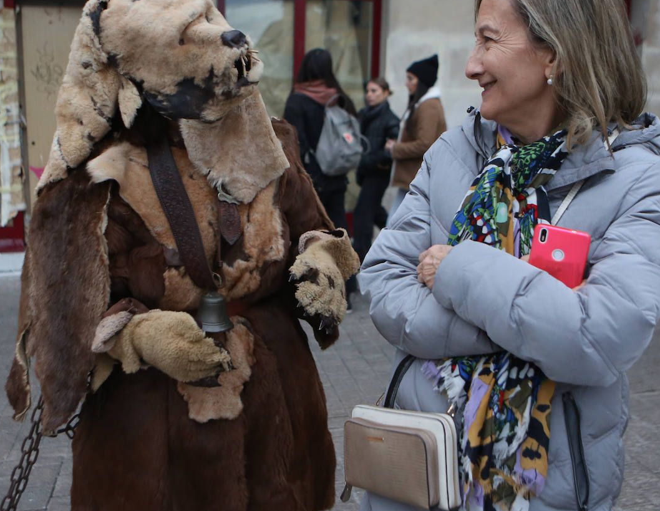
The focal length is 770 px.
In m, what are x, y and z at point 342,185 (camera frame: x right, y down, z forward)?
(0.10, -0.57, 6.31)

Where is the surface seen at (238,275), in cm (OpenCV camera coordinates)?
(-25, 5, 211)

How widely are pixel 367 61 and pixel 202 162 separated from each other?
22.4ft

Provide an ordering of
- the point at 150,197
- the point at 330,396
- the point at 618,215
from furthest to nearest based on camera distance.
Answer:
the point at 330,396, the point at 150,197, the point at 618,215

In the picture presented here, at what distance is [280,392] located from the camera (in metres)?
2.18

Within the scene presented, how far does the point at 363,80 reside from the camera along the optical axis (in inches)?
340

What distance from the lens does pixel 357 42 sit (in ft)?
27.9

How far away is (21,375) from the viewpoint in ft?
6.79

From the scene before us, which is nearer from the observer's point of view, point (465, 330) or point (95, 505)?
point (465, 330)

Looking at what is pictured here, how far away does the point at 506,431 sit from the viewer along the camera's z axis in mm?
1634

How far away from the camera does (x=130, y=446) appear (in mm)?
2033

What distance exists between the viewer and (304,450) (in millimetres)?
2264

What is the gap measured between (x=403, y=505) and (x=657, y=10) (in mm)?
8609

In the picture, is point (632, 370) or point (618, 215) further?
point (632, 370)

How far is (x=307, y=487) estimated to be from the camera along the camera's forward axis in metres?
2.30

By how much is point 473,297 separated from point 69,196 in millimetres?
1048

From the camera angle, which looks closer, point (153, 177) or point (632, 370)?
point (153, 177)

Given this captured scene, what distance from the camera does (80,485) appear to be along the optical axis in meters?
2.12

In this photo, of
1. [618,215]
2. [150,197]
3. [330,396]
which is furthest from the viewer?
[330,396]

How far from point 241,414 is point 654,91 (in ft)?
27.2

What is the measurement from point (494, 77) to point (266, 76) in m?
6.89

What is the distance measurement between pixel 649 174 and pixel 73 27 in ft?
23.7

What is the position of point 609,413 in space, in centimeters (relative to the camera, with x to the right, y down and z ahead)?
(59, 33, 164)
